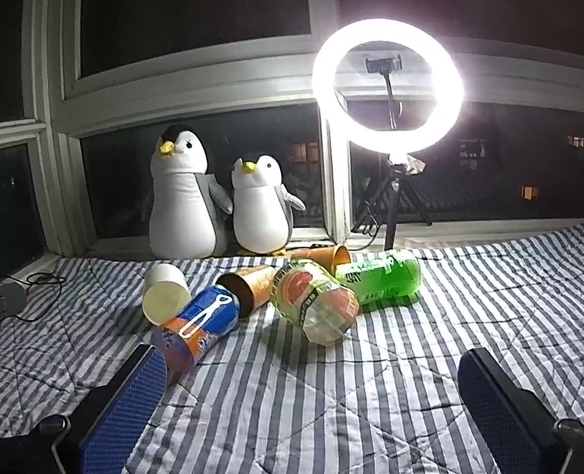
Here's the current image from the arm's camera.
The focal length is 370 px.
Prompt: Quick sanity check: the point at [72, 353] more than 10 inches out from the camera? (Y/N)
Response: Y.

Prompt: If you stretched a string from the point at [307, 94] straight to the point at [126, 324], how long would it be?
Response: Estimated: 552 millimeters.

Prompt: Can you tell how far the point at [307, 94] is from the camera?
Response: Looks like 719 millimeters.

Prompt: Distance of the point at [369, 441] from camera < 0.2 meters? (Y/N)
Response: N.

